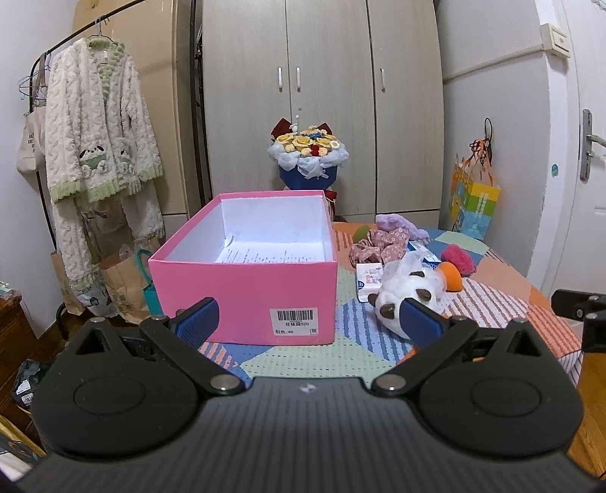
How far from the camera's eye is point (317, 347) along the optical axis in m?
0.307

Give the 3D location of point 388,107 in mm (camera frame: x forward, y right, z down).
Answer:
(1088, 350, -537)

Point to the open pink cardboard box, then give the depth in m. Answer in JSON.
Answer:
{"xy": [246, 273], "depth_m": 0.270}

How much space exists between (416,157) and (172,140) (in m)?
1.114

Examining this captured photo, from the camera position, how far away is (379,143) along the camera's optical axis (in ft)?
3.741

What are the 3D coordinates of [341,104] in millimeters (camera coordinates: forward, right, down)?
(1069, 142, -529)

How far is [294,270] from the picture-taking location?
0.878 ft

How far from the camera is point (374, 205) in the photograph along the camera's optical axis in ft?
4.058

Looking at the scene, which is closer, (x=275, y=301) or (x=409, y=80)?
(x=275, y=301)

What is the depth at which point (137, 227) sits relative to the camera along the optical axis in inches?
45.58

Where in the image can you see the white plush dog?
[399,297]

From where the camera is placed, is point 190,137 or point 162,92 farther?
point 190,137

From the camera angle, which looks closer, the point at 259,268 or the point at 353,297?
the point at 259,268

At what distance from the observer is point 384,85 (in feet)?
3.449

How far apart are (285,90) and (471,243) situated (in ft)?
2.899

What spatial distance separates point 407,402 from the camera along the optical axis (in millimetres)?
52

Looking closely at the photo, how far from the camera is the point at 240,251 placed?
0.541 m

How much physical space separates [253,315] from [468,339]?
246mm

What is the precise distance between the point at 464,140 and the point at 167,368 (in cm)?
126.5
